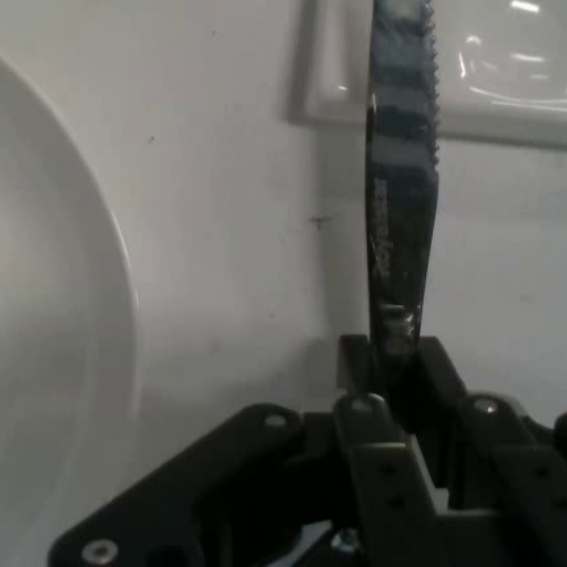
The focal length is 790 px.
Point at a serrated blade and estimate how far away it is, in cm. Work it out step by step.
Location: (401, 179)
Endpoints: (366, 157), (436, 157)
Size in pixels = 436 - 366 = 70 px
Physical size ≈ 1.4 cm
Depth = focal length × physical size / size in pixels = 790 × 1.4 / 70 = 15.8 cm
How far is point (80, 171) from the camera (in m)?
0.196
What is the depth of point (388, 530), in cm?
9.6
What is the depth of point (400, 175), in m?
0.168
